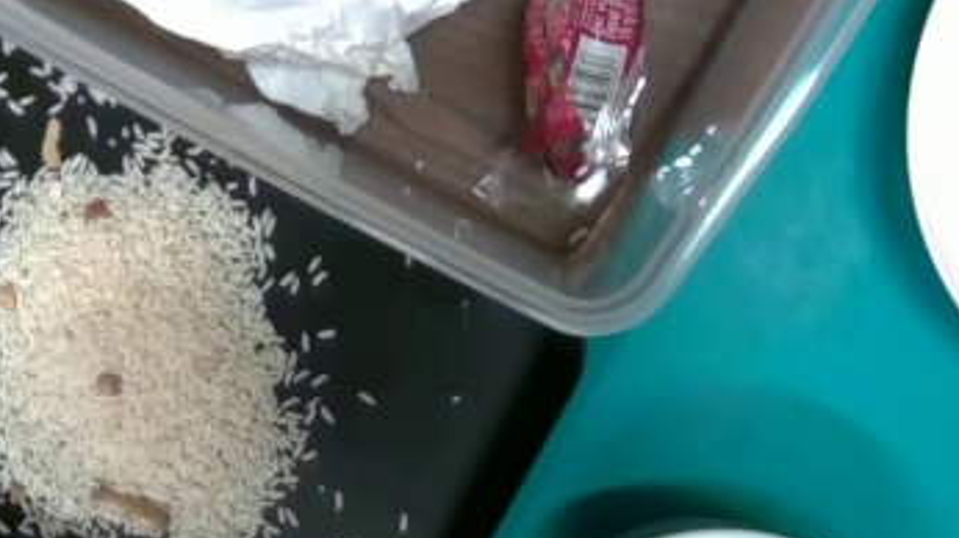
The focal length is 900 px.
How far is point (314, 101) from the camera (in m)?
0.279
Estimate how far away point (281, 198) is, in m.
0.303
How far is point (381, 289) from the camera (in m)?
0.304
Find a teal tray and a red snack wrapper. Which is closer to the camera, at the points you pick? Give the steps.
Teal tray: at (805, 409), depth ≈ 29.2 cm
Red snack wrapper: at (588, 4), depth ≈ 24.3 cm
Comparison: 24.3 < 29.2
Answer: red snack wrapper
